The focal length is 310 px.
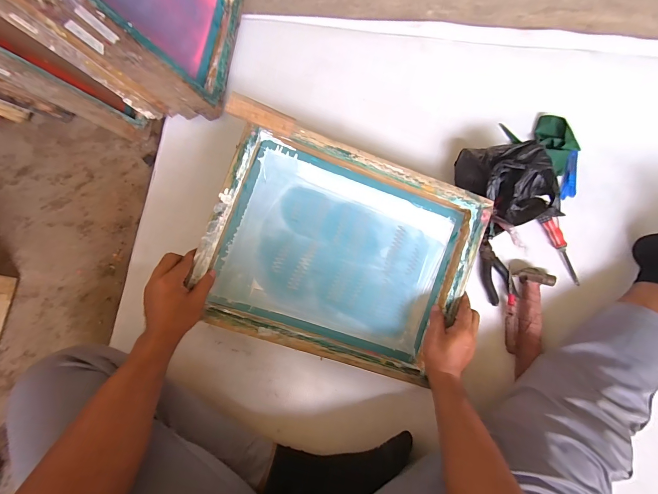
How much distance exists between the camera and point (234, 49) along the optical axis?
0.720 meters

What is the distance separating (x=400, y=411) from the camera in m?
0.547

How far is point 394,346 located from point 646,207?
0.644m

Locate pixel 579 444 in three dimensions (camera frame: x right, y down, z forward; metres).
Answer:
(0.343, 0.269, 0.427)

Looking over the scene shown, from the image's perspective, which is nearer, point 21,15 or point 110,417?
point 110,417

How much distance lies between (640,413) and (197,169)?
2.887 feet

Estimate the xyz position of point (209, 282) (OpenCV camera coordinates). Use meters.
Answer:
(-0.194, 0.058, 0.508)

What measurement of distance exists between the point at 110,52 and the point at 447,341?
748mm

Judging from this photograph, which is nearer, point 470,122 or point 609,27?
point 470,122

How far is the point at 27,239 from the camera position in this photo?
2.157ft

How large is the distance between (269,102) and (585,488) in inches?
33.63

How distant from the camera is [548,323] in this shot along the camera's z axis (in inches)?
23.86

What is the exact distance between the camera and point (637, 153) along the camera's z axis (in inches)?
27.03

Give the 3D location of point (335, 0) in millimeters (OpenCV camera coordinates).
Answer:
(17, -665, 845)

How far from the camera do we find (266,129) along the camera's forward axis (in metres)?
0.512

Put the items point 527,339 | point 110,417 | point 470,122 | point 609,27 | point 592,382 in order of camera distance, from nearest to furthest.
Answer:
point 110,417
point 592,382
point 527,339
point 470,122
point 609,27

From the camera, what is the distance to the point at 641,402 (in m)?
0.468

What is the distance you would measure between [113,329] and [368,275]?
50.2cm

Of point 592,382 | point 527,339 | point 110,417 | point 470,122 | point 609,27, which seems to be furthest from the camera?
point 609,27

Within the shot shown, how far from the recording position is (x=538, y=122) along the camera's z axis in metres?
0.711

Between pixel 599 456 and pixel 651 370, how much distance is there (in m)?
0.185

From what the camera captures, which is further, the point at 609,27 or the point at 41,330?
the point at 609,27

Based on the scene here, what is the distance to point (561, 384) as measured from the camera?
1.573ft
